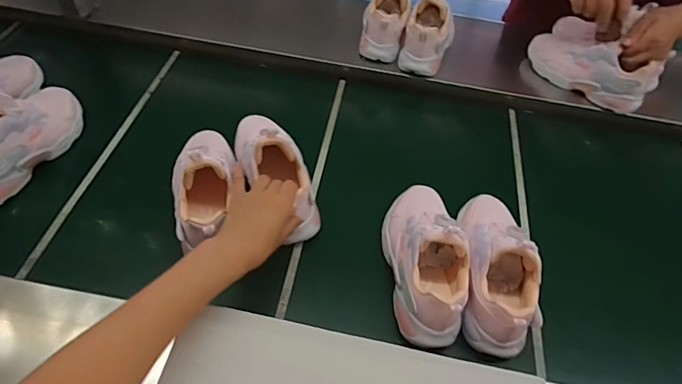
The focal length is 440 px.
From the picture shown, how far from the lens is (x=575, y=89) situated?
80.1cm

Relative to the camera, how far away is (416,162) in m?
0.974

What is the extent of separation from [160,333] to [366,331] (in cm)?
24.3

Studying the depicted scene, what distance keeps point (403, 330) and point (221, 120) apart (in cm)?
53.3

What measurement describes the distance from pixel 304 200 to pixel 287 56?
1.313ft

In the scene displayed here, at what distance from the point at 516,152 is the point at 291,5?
2.232 metres

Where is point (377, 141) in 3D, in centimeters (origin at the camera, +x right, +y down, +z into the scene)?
(8.0, -10.9, 95.0)

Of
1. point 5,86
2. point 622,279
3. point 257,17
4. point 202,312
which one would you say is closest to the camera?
point 202,312

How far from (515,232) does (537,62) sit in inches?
18.53

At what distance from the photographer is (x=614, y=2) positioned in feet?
2.273

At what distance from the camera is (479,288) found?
1.638 feet

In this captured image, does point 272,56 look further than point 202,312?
Yes

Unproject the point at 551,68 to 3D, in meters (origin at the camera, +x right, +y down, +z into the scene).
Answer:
(0.384, -0.225, 0.803)

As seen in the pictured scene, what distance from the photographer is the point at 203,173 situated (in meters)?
0.555

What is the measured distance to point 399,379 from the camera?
400 millimetres

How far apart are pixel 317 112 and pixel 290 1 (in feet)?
6.492

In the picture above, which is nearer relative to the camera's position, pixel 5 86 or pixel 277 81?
pixel 5 86

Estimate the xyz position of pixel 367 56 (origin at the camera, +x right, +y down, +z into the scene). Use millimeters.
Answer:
(49, -246, 800)

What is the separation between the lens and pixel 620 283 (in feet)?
2.467

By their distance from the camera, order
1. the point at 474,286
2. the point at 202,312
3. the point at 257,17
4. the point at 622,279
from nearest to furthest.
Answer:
the point at 202,312 < the point at 474,286 < the point at 622,279 < the point at 257,17

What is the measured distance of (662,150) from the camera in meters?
0.802

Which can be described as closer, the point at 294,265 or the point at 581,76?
the point at 294,265

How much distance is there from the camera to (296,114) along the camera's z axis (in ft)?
2.896
